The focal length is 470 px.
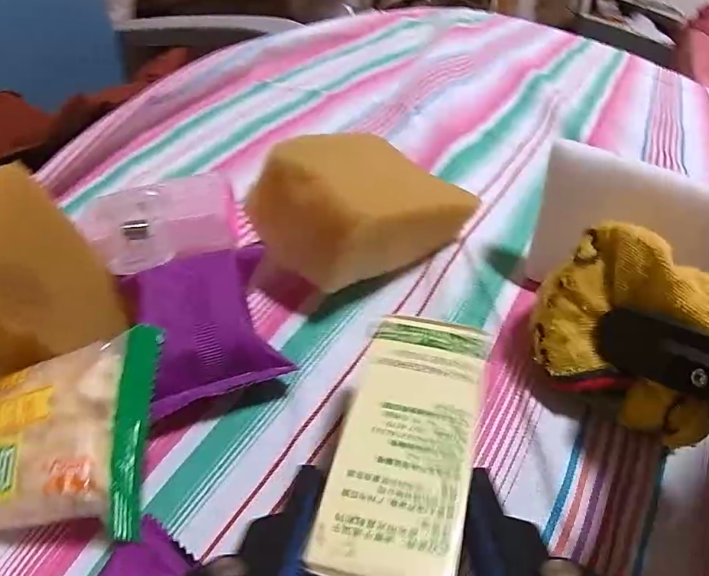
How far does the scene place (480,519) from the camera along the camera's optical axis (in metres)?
0.088

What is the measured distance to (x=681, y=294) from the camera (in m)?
0.110

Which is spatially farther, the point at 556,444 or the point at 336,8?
the point at 336,8

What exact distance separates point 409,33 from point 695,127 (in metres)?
0.302

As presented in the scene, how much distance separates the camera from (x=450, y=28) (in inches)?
18.84

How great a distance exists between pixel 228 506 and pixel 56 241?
10.3 centimetres

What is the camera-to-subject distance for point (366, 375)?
0.118 metres

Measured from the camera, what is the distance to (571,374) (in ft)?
0.431

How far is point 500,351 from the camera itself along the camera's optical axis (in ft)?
0.517

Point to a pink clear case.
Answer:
(157, 218)

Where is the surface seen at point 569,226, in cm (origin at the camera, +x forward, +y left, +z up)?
(15.8, -7.7, 2.4)

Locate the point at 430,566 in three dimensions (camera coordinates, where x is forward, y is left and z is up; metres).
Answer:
(0.082, -0.015, -0.056)

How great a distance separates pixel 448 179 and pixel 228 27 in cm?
52.3

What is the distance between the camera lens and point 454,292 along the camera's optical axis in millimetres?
179

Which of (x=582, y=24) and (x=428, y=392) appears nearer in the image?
(x=428, y=392)

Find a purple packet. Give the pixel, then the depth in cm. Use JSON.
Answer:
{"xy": [211, 325], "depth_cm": 14.4}

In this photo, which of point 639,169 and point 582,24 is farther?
point 582,24

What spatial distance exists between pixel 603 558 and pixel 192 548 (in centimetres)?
11.8

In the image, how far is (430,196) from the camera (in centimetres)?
18.1
